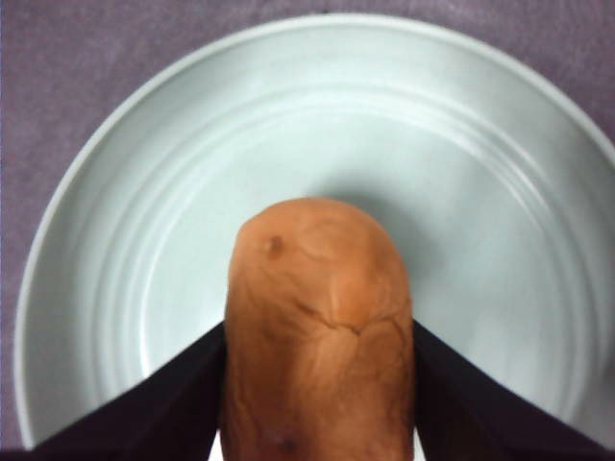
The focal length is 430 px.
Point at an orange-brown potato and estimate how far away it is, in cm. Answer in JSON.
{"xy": [319, 381], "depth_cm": 9.1}
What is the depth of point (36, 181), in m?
0.17
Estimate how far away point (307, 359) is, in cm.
9.2
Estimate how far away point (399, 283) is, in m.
0.10
